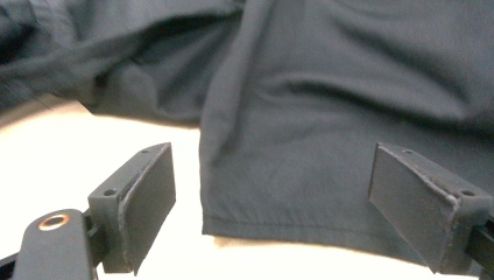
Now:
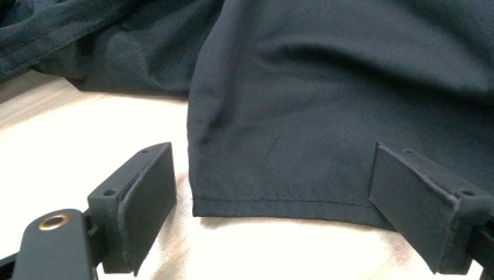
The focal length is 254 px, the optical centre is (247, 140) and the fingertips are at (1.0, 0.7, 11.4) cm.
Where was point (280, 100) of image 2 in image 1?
[281, 129]
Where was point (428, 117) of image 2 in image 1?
[416, 142]
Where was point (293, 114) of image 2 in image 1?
[293, 142]
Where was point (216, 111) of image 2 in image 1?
[226, 134]
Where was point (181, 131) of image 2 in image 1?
[188, 152]
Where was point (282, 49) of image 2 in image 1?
[285, 83]
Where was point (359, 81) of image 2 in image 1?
[353, 112]
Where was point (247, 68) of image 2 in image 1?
[252, 99]
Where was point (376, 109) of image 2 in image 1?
[370, 139]
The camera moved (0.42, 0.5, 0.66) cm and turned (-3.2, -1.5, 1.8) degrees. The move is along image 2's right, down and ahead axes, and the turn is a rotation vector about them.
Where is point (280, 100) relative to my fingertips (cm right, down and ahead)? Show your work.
Match in image 1: (281, 129)
Lens distortion: small
Corrected for the turn = (281, 129) rotated by (3.2, 1.5, -1.8) degrees = (287, 113)
Disparity in y = 113 - 100 = 13 px
Pixels from centre = 113 - 140 = -27 px
Depth = (focal length * move down - pixels from centre * move ahead) / disparity = (254 * 0.5 - (-27) * 0.66) / 13 = (127 - (-17.82)) / 13 = 144.82 / 13 = 11.1 cm
Right of the camera = (x - centre x) * depth / focal length = (280 - 247) * 11.1 / 254 = 1.4 cm
Down from the camera = (y - centre y) * depth / focal length = (100 - 140) * 11.1 / 254 = -1.7 cm
From the fingertips = (right, down, depth) - fingertips = (1.4, -1.7, 11.1) - (1.0, 0.7, 11.4) = (0.4, -2.4, -0.3) cm
Between the fingers? no
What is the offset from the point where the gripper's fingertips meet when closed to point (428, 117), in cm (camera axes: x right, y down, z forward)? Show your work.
Match in image 1: (416, 142)
Lens distortion: small
Corrected for the turn = (416, 142) rotated by (3.2, 1.5, -1.8) degrees = (426, 122)
Disparity in y = 122 - 117 = 5 px, too small to triangulate
Depth ~ 10.7 cm
Right of the camera = (x - centre x) * depth / focal length = (428 - 247) * 10.7 / 254 = 7.6 cm
Down from the camera = (y - centre y) * depth / focal length = (117 - 140) * 10.7 / 254 = -1.0 cm
From the fingertips = (right, down, depth) - fingertips = (7.6, -1.0, 10.7) - (1.0, 0.7, 11.4) = (6.6, -1.7, -0.7) cm
Between the fingers? no
